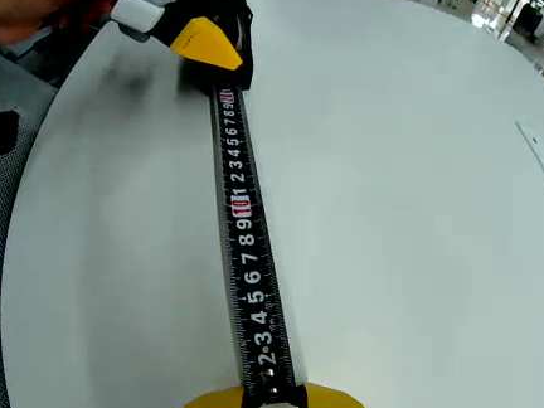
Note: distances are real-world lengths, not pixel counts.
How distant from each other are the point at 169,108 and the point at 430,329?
0.813 ft

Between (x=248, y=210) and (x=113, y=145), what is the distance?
14.1 cm

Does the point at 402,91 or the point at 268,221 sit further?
the point at 402,91

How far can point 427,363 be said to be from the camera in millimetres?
114

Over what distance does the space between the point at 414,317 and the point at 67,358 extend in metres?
0.22

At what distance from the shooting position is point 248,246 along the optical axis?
0.12 metres

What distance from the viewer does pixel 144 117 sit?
201mm

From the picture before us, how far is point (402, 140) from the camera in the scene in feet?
0.61

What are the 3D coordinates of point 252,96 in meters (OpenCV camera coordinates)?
(-0.016, -0.089, 0.206)

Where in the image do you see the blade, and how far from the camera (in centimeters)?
(242,229), 12.8 centimeters

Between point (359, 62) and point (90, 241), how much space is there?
11.07 inches

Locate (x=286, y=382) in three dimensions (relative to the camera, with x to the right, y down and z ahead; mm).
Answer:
(6, 73, 93)

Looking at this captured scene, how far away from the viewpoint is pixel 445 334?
0.12 metres

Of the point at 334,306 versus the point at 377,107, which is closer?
the point at 334,306

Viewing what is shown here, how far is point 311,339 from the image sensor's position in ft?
0.41

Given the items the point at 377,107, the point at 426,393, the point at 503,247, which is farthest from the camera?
the point at 377,107

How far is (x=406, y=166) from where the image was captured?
17.4 centimetres

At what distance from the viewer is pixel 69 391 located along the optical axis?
102 mm
